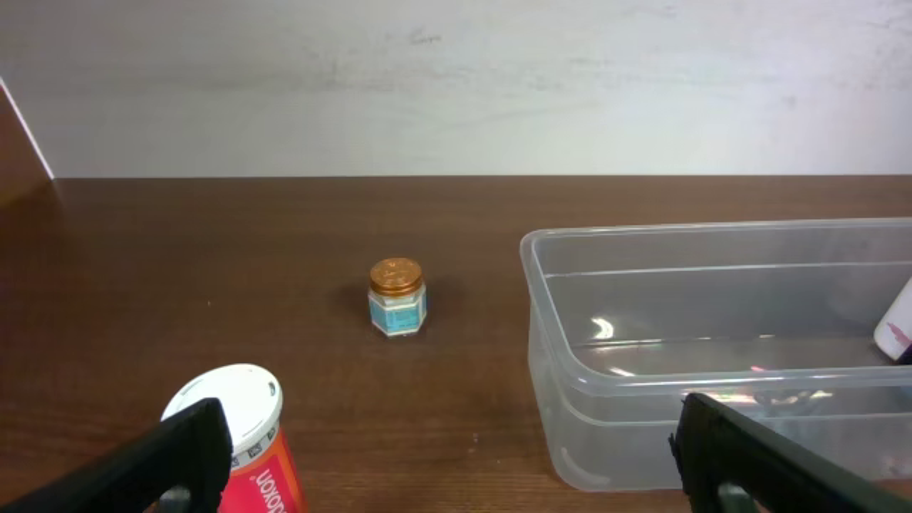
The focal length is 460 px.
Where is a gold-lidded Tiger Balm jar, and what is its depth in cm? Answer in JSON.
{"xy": [396, 298], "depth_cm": 34.0}
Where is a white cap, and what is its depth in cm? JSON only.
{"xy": [242, 384], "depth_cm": 16.3}
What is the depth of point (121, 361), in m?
0.338
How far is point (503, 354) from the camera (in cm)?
34.3
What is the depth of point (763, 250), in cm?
31.2
